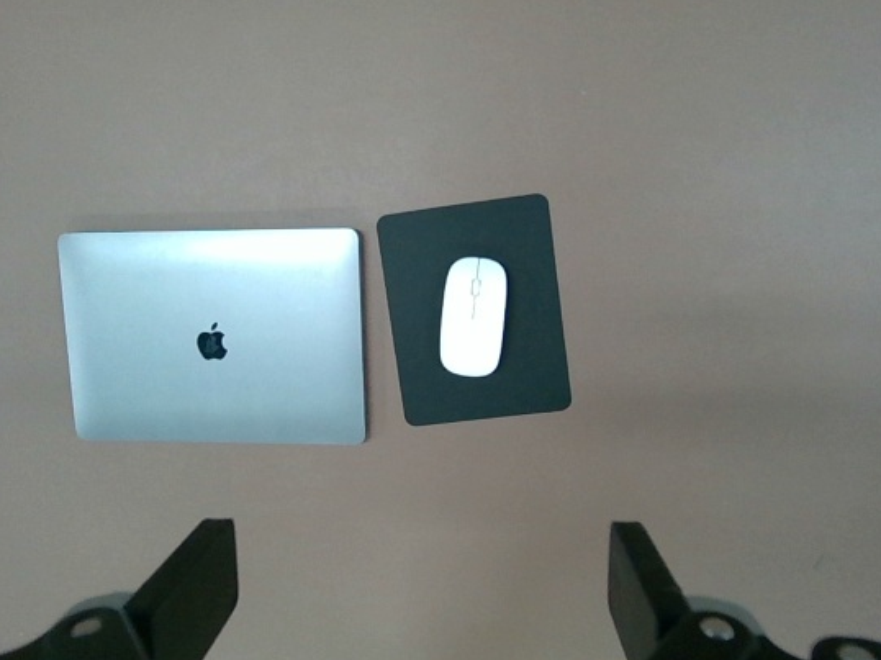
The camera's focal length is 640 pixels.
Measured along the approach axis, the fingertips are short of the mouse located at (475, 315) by 0.429 metres.
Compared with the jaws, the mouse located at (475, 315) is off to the right.
